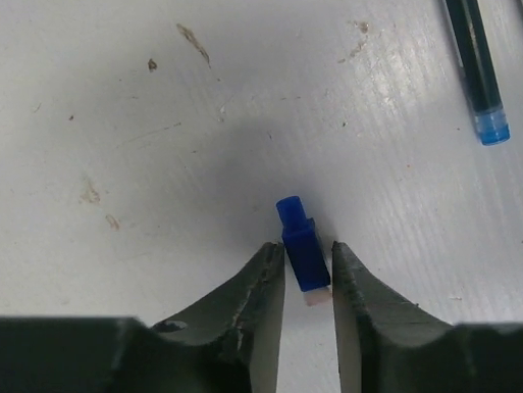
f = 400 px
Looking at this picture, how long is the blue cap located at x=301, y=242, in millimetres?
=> 34 mm
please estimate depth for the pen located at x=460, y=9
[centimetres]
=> 12.3 cm
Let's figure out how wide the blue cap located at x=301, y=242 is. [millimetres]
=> 12 mm
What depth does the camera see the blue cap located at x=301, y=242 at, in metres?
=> 0.140 m
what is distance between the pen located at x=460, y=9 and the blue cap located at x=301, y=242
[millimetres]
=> 91 mm
